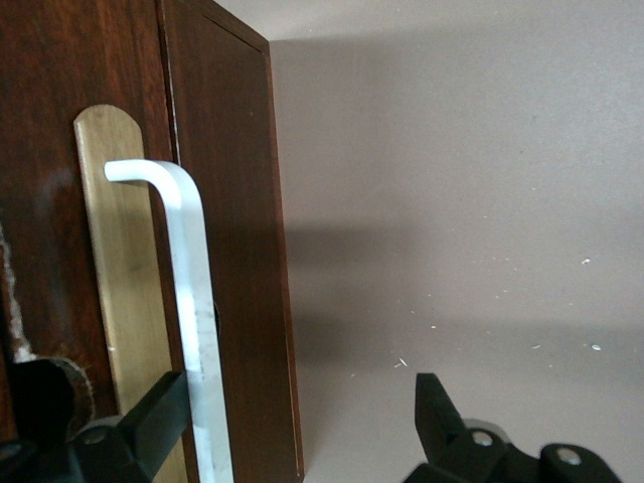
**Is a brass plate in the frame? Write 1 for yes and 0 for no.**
1

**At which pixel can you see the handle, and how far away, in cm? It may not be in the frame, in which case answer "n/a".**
(190,303), 13.8 cm

